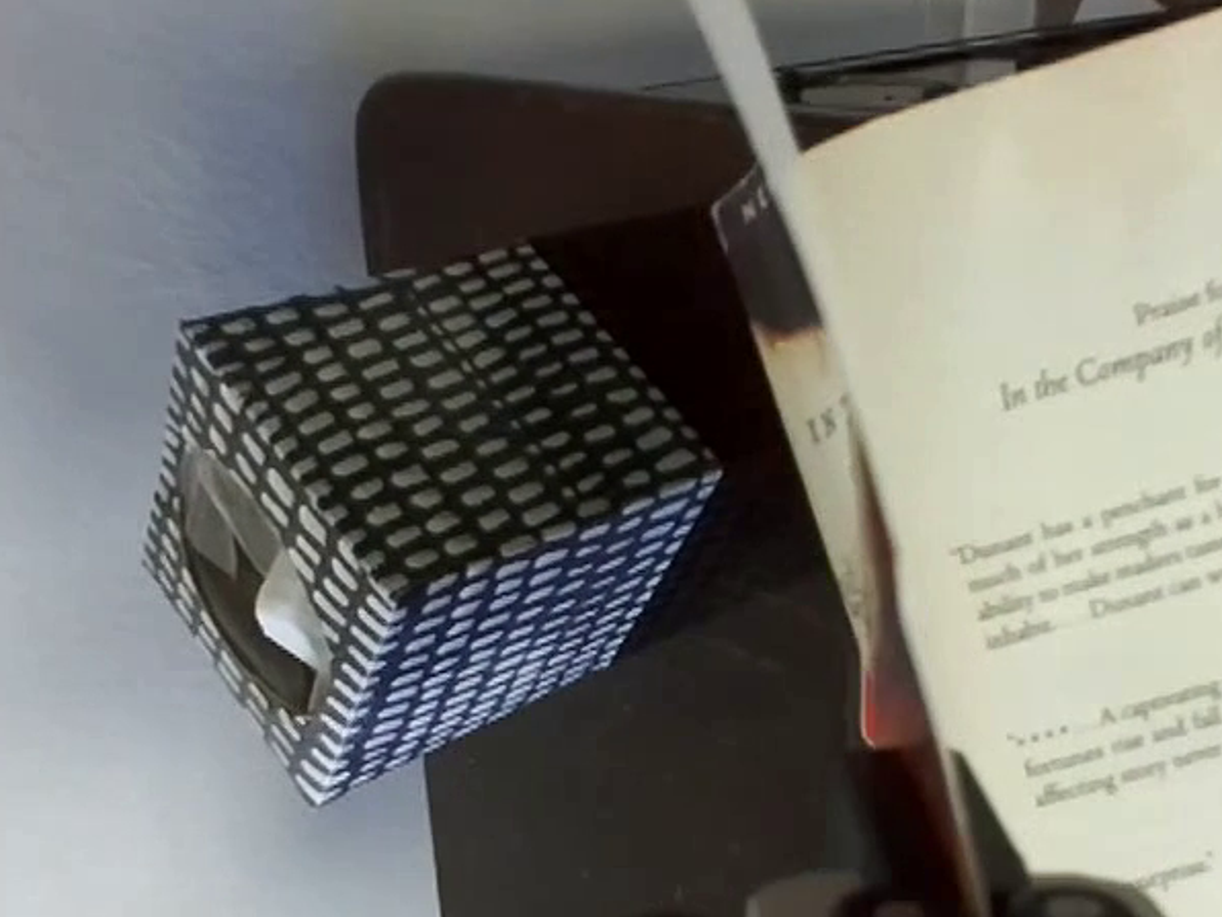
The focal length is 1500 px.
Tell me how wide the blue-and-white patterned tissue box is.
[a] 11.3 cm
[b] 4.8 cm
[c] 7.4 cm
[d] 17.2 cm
[d]

